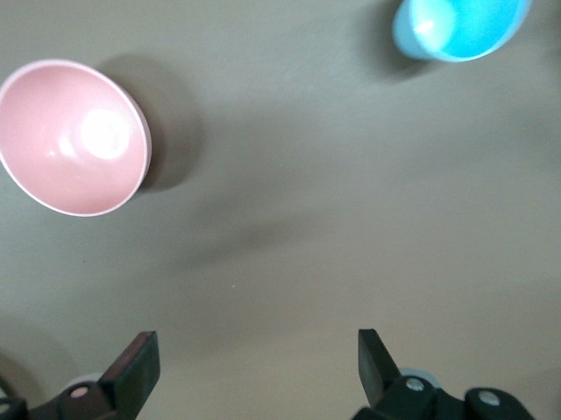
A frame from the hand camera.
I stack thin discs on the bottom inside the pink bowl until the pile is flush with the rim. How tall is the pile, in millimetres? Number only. 42
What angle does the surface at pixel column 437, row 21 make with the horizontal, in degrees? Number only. 6
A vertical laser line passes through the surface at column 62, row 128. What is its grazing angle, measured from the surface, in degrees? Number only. 59
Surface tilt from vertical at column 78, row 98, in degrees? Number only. 59
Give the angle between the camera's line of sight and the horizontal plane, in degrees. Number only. 72
